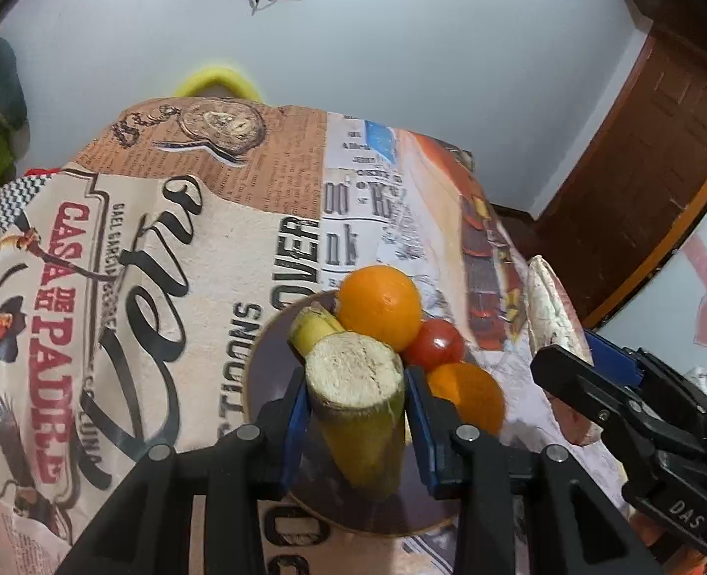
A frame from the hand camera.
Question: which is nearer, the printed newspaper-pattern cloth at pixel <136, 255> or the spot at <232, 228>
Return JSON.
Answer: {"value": "printed newspaper-pattern cloth at pixel <136, 255>"}

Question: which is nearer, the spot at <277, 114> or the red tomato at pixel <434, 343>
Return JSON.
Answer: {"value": "red tomato at pixel <434, 343>"}

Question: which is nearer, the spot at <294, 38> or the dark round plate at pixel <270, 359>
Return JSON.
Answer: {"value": "dark round plate at pixel <270, 359>"}

